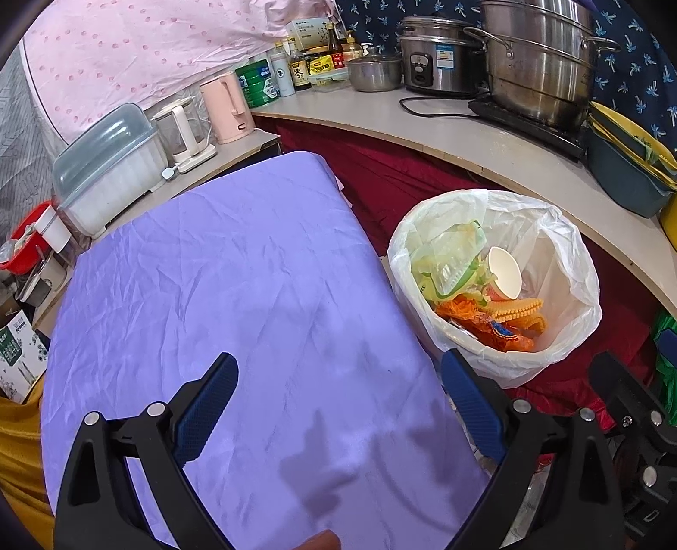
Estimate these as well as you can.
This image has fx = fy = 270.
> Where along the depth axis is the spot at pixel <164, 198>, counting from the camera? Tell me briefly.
About 59.7 centimeters from the camera.
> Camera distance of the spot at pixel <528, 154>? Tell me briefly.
About 35.8 centimeters.
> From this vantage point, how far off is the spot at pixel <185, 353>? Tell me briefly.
About 25.8 centimeters.
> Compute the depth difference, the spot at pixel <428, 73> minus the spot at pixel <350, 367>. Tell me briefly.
The spot at pixel <428, 73> sits 31.2 centimeters further back.
